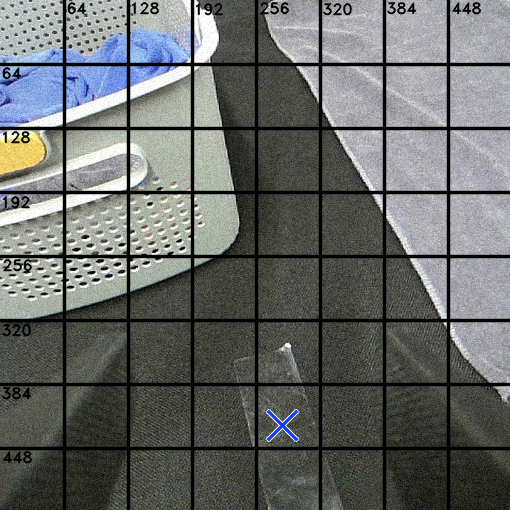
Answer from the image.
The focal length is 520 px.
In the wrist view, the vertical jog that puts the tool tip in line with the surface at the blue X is 18.0cm down.
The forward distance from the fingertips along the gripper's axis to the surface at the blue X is 18.8cm.
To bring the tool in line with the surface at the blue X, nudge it right.
